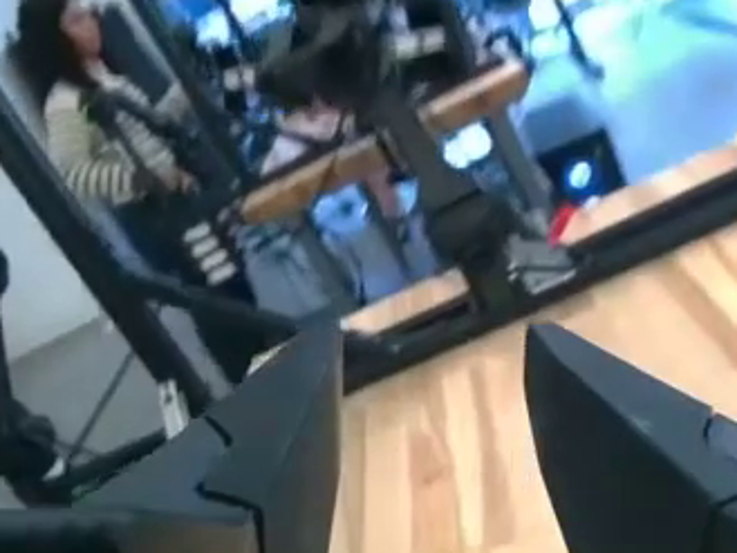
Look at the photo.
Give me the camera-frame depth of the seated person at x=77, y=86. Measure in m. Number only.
2.25

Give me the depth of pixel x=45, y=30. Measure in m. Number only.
2.22

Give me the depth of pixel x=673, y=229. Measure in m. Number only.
0.76

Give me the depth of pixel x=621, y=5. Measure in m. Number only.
4.36

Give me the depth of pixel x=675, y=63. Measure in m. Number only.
3.68

